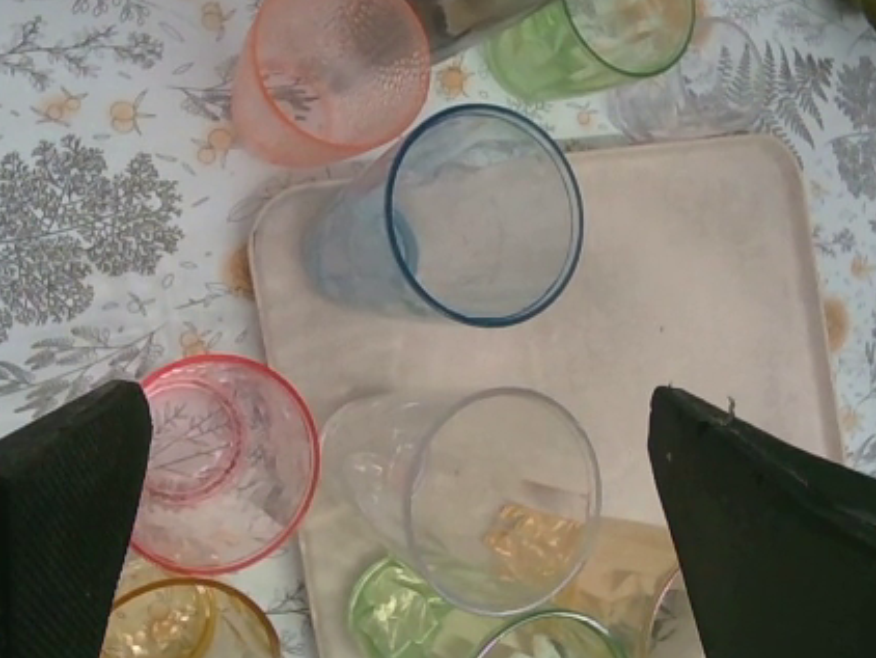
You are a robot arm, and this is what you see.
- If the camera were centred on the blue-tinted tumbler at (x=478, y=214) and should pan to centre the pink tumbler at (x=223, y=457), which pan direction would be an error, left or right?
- right
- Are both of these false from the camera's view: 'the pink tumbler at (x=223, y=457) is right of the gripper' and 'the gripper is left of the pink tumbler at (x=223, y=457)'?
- yes
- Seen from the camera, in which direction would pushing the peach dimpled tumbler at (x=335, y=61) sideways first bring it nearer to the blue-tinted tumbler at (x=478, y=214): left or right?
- right
